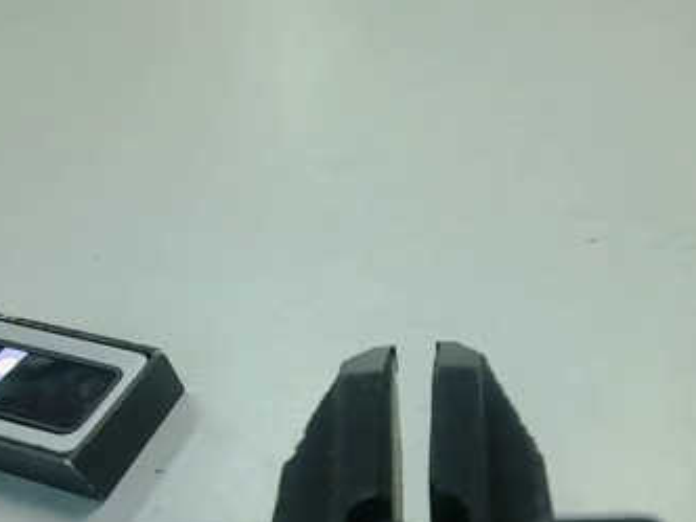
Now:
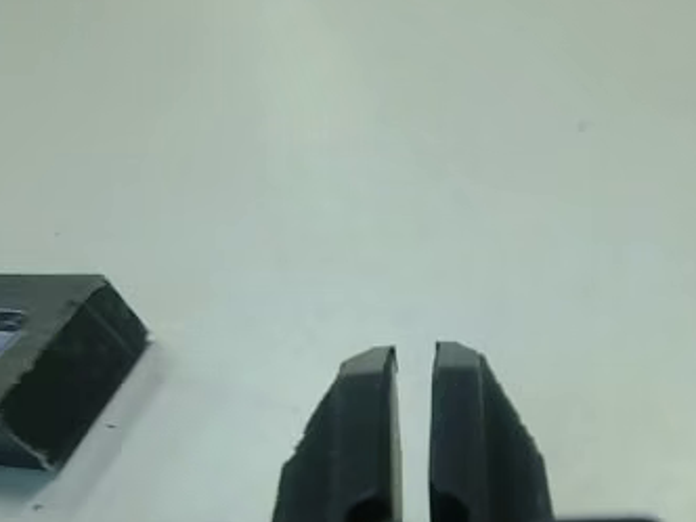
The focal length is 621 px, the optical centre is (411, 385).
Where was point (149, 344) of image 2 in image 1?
[183, 392]
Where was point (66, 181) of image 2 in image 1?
[99, 202]
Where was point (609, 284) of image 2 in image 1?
[603, 401]
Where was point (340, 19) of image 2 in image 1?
[372, 77]
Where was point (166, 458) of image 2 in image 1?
[212, 509]
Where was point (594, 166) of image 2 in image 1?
[597, 284]
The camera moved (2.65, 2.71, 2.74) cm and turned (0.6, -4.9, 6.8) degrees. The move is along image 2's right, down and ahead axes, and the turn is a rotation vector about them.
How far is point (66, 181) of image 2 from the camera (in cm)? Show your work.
In image 1: (99, 202)
Lens distortion: small
With the camera's turn undone = (99, 202) rotated by (-0.6, 4.9, -6.8) degrees = (146, 250)
Disparity in x = 146 - 66 = 80 px
Pixels from centre = 146 - 411 = -265 px
Depth = (focal length * move right - pixels from centre * move ahead) / disparity = (621 * 2.65 - (-265) * 2.74) / 80 = (1645.65 - (-726.1)) / 80 = 2371.75 / 80 = 29.6 cm
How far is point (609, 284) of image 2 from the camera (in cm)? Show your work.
In image 1: (603, 401)
Lens distortion: small
With the camera's turn undone = (603, 401) rotated by (-0.6, 4.9, -6.8) degrees = (664, 381)
Disparity in y = 381 - 284 = 97 px
Pixels from centre = 381 - 385 = -4 px
Depth = (focal length * move down - pixels from centre * move ahead) / disparity = (621 * 2.71 - (-4) * 2.74) / 97 = (1682.91 - (-10.96)) / 97 = 1693.87 / 97 = 17.5 cm
